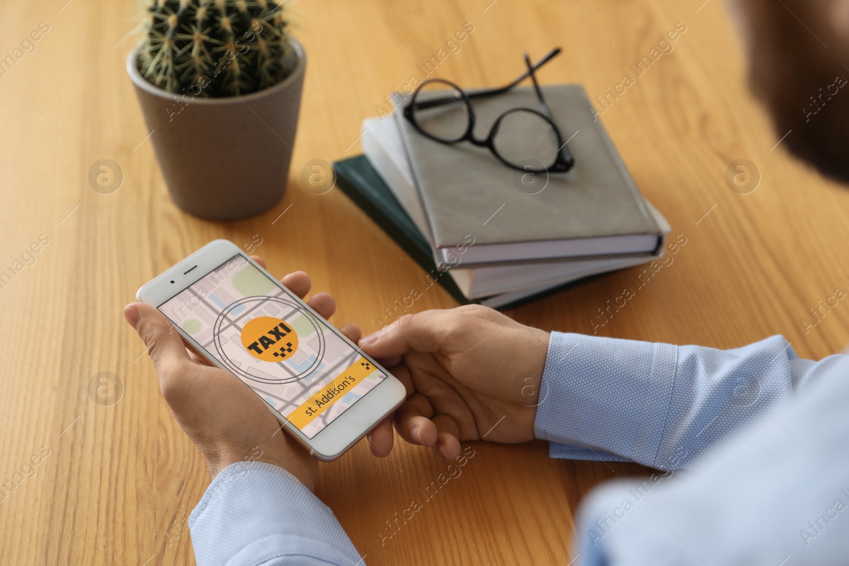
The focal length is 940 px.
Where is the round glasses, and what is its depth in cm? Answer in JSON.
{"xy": [504, 134], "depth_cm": 59.4}
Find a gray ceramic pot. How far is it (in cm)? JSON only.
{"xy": [223, 144], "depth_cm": 54.3}
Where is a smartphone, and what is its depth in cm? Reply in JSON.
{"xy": [274, 347], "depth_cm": 49.3}
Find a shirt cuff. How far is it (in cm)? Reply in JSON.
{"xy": [605, 398], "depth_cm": 48.6}
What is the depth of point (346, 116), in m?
0.662
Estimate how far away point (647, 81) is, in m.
0.705
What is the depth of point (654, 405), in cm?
48.2
